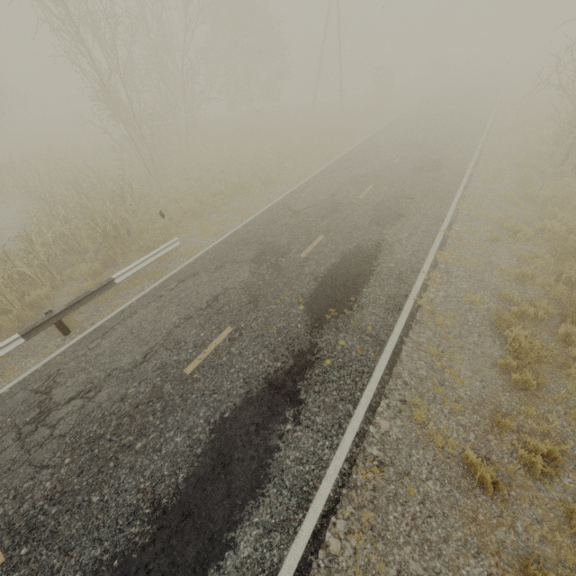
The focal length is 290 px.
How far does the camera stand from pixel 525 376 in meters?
5.64

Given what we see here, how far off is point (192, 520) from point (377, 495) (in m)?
2.91

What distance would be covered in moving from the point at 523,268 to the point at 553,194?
528 centimetres

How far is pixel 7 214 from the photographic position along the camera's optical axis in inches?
661

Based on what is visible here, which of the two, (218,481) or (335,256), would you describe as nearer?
(218,481)

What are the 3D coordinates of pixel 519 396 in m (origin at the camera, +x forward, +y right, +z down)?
(5.62, 4.52, 2.12)

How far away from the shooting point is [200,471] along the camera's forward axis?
16.1 ft

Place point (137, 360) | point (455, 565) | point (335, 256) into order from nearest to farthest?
point (455, 565) < point (137, 360) < point (335, 256)

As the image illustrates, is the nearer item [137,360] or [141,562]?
[141,562]

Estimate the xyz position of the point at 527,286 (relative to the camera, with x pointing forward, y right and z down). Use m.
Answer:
(7.91, 6.59, -0.04)

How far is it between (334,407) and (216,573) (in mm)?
2972

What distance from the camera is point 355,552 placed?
162 inches

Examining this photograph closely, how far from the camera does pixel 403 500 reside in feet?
14.9

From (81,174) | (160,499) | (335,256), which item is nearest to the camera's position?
(160,499)

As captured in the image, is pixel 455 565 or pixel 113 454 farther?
pixel 113 454

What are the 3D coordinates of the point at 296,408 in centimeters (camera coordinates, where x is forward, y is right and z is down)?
(563, 17, 235)

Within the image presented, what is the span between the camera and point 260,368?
6352 millimetres

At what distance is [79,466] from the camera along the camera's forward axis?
16.8ft

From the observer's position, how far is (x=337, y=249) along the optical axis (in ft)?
31.8

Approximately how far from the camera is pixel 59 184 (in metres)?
17.9

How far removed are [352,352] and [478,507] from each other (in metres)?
3.20
